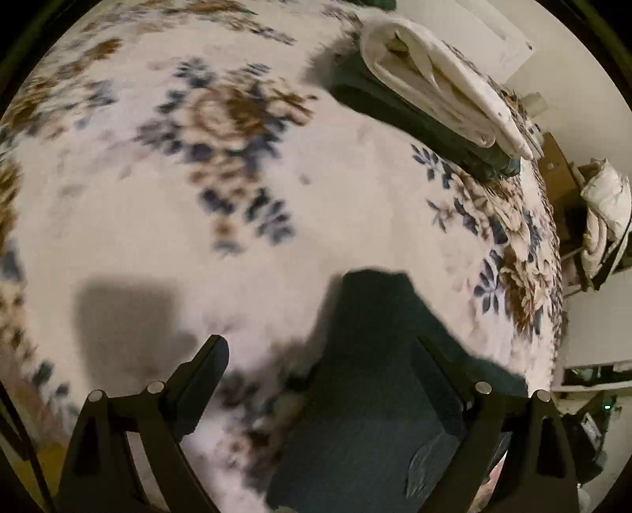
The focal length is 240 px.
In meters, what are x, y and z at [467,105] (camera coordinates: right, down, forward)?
(0.180, -0.195, 0.201)

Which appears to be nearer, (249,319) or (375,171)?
(249,319)

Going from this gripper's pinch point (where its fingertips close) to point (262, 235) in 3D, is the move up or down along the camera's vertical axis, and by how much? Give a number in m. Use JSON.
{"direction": "up", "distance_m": 0.062}

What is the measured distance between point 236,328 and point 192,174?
0.144m

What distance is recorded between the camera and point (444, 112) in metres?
0.222

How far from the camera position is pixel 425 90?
0.671 feet

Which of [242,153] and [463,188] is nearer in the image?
[242,153]

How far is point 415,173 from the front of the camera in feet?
0.883

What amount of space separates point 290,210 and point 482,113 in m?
0.268

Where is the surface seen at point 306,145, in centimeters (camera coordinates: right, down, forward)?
(-1.3, -13.0, 23.4)

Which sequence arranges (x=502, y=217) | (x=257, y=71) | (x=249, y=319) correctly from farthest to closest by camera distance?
(x=502, y=217), (x=257, y=71), (x=249, y=319)

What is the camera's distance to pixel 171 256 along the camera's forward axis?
0.168 meters

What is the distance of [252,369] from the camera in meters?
0.169

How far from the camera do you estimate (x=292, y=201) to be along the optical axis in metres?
0.214

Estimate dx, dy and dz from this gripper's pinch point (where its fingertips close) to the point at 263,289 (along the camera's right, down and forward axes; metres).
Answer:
(-0.044, -0.017, 0.057)

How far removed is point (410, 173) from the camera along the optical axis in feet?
0.876

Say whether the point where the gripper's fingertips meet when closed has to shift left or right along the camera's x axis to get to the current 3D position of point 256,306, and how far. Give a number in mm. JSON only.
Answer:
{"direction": "left", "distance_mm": 48}

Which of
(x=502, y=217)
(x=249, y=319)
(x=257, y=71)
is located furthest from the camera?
(x=502, y=217)

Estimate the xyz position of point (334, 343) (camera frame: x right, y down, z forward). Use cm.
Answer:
(1.3, 6.0, 18.4)

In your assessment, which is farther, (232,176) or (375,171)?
(375,171)

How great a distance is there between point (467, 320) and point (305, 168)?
0.253 m

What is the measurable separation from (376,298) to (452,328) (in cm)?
11.9

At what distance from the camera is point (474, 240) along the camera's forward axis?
0.924 feet

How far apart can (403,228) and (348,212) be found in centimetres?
6.6

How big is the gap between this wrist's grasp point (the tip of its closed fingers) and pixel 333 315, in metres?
0.071

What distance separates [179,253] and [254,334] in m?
0.089

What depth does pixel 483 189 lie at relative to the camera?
31.9 centimetres
